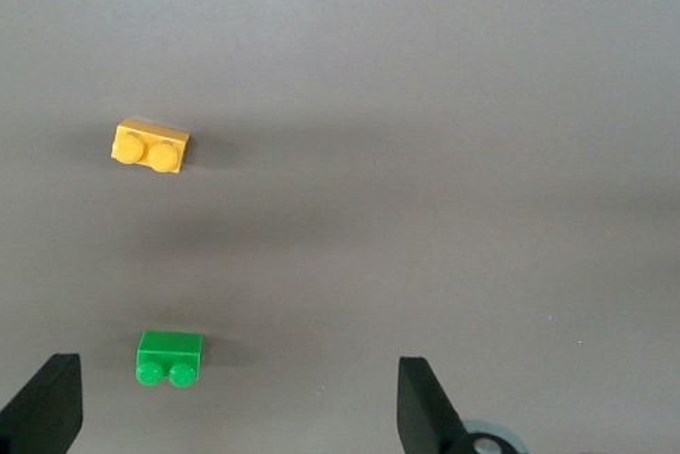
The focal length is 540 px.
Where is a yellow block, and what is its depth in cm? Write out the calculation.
Pixel: (147, 145)
Edge pixels: (115, 138), (183, 154)
Apparent size = sqrt((183 - 115)^2 + (154 - 138)^2) = 70 px
True size: about 6.0 cm
Depth = focal length * true size / apparent size = 540 * 6.0 / 70 = 46.3 cm
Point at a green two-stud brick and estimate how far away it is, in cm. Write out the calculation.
Pixel: (165, 354)
Edge pixels: (138, 357), (200, 361)
Apparent size = sqrt((200 - 138)^2 + (361 - 357)^2) = 62 px
True size: about 6.2 cm
Depth = focal length * true size / apparent size = 540 * 6.2 / 62 = 54.0 cm
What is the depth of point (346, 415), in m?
0.617
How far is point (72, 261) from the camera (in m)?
0.548
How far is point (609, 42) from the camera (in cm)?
53.0
